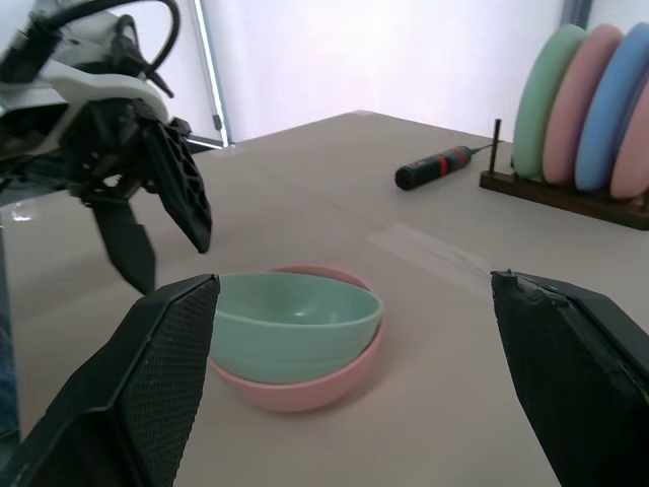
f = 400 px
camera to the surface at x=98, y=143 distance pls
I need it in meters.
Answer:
0.210 m, roughly.
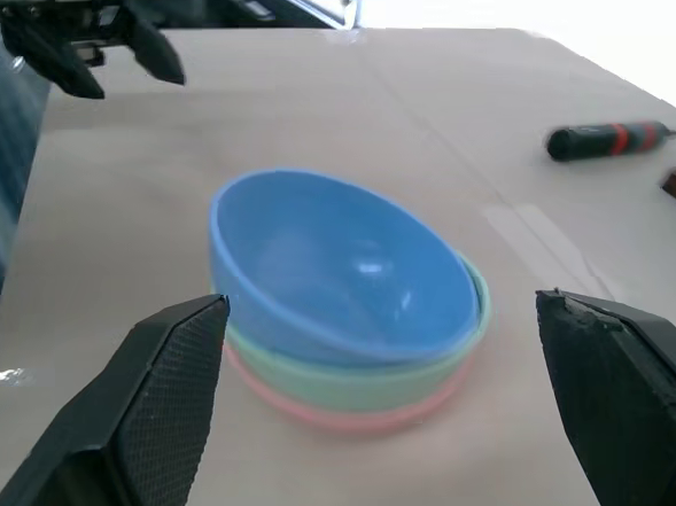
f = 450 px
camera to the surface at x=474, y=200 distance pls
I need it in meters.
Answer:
0.405 m, roughly.
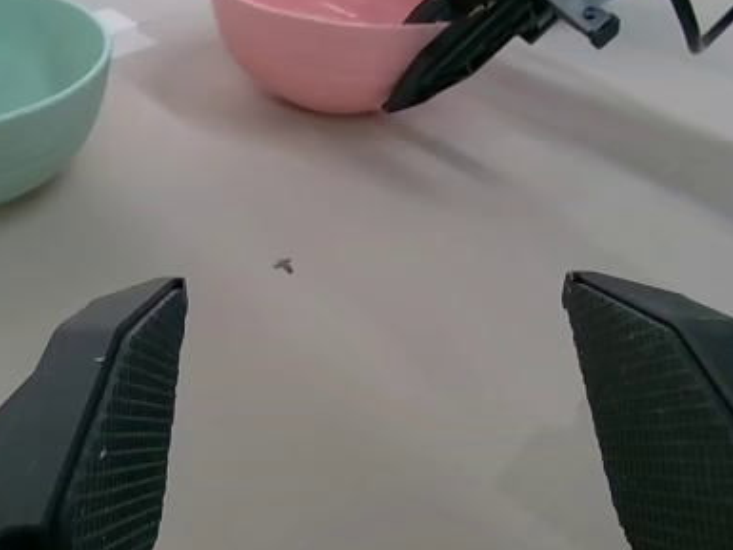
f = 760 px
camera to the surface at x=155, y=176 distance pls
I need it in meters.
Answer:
0.312 m, roughly.
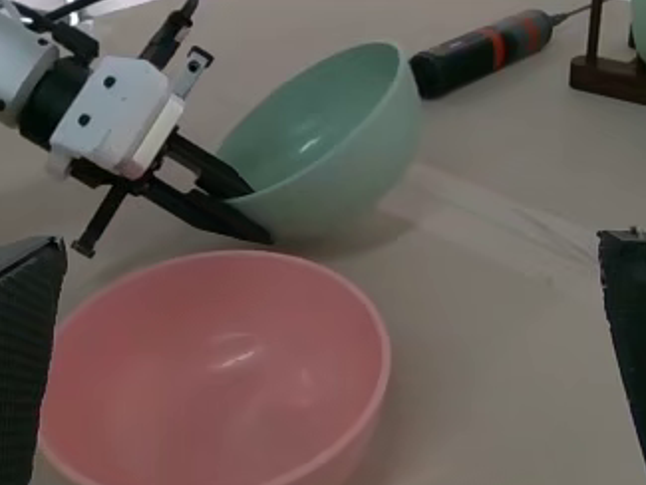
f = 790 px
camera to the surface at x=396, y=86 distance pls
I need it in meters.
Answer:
0.391 m, roughly.
